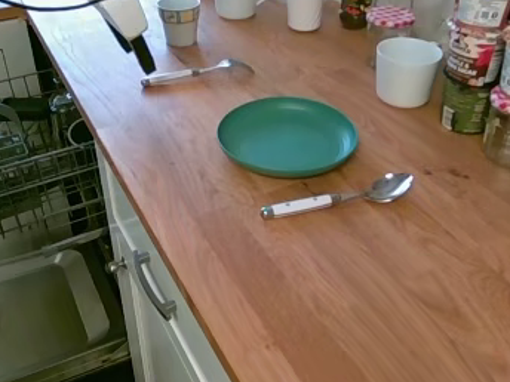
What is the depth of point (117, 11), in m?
0.76
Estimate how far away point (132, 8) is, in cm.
77.0
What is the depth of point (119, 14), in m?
0.76
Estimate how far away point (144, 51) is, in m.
0.86
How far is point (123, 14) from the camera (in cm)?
76.7
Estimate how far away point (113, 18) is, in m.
0.76
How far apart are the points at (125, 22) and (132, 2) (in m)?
0.03
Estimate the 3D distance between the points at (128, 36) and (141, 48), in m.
0.07
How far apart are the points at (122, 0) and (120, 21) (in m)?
0.03
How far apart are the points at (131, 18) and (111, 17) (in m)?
0.03
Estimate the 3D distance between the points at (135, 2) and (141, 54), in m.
0.11
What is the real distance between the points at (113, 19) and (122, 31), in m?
0.02
